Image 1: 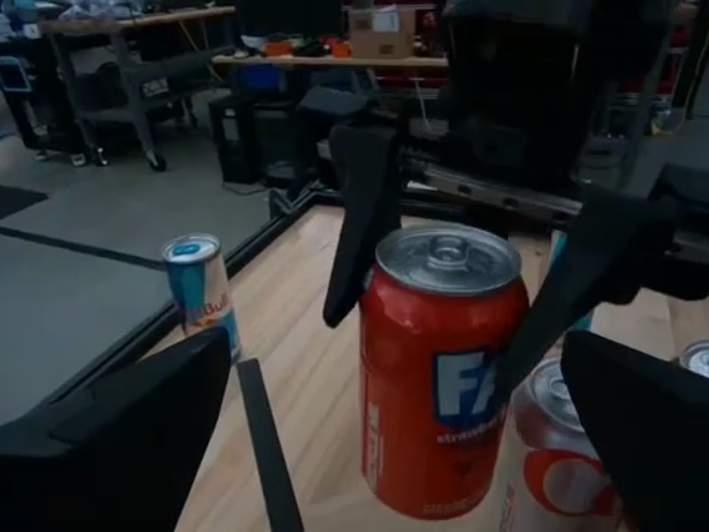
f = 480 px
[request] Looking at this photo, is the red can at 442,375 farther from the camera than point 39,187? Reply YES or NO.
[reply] NO
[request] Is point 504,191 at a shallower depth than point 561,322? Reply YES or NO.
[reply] NO
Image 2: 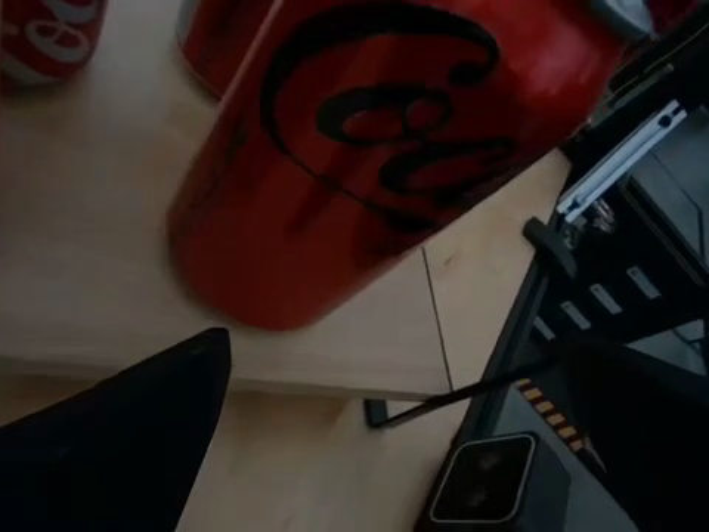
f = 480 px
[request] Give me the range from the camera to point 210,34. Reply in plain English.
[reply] Seen from the camera, point 210,34 lies at a depth of 0.6 feet.
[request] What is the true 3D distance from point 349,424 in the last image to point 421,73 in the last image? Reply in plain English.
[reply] Point 421,73 in the last image lies at a distance from point 349,424 in the last image of about 0.6 feet.
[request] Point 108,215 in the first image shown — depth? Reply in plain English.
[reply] Point 108,215 in the first image shown lies at roughly 9.7 feet from the camera.
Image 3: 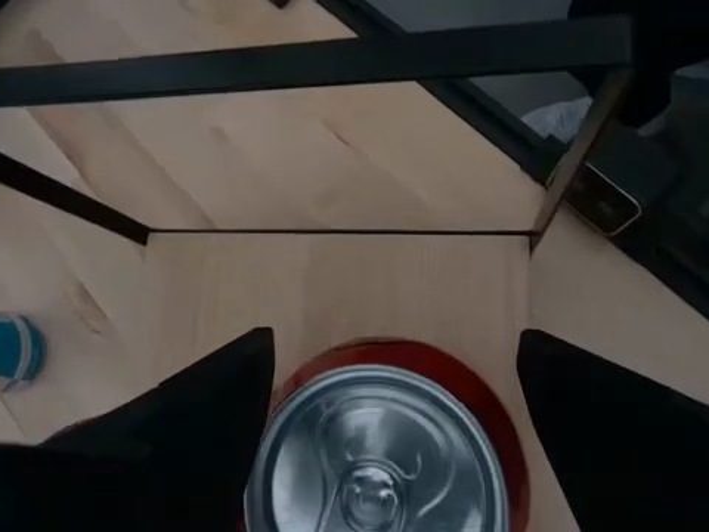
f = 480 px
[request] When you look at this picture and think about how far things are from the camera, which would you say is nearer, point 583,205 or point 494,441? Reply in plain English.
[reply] From the camera's viewpoint, the closer of point 583,205 and point 494,441 is point 494,441.
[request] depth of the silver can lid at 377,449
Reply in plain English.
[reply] Looking through the camera, the silver can lid at 377,449 is about 0.3 feet away.
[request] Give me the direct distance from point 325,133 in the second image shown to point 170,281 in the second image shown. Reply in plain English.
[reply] A straight line from point 325,133 in the second image shown to point 170,281 in the second image shown would be 0.3 feet long.
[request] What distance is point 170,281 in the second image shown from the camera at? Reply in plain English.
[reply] The estimated depth of point 170,281 in the second image shown from the camera is 0.5 feet.
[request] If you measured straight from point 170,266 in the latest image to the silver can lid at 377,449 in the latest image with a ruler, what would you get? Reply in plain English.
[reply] The 3D distance between point 170,266 in the latest image and the silver can lid at 377,449 in the latest image comes to 0.6 feet.
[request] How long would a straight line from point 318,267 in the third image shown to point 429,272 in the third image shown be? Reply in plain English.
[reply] Measured point to point, point 318,267 in the third image shown and point 429,272 in the third image shown are 0.2 feet apart.
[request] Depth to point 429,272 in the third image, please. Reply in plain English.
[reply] The distance between the lens and point 429,272 in the third image is 0.7 feet.
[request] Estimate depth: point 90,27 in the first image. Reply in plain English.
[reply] The camera is separated from point 90,27 in the first image by 10.1 feet.
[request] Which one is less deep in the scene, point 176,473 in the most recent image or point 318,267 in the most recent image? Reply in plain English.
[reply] For point 176,473 in the most recent image versus point 318,267 in the most recent image, closer to the camera is point 176,473 in the most recent image.
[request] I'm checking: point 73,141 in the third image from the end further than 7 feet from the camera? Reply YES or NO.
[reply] YES
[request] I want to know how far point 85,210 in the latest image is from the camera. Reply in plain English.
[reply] The estimated depth of point 85,210 in the latest image from the camera is 0.7 feet.
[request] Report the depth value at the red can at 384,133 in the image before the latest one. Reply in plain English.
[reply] The distance between the camera and the red can at 384,133 in the image before the latest one comes out to 0.3 feet.
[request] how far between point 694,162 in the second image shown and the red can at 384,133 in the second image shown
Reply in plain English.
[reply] Taking depth into account, point 694,162 in the second image shown and the red can at 384,133 in the second image shown are 16.8 feet apart.
